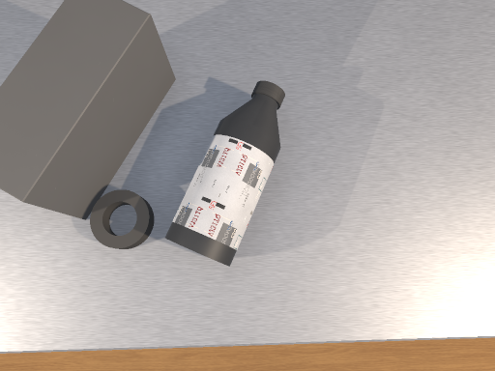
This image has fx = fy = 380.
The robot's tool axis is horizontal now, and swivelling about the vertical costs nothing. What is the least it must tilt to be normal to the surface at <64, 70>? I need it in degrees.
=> 90
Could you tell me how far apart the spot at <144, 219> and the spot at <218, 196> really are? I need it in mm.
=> 85
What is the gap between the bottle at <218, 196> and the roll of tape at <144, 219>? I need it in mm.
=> 24
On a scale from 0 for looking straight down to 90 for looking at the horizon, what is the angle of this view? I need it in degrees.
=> 12
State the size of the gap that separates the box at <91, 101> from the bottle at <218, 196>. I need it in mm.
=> 73
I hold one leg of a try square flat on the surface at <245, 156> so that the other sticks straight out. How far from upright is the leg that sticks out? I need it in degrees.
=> 14
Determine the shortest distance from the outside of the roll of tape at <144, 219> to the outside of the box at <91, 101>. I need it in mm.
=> 7
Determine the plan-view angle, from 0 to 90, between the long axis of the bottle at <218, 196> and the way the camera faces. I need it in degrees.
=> 24
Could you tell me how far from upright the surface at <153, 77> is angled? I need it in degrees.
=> 0
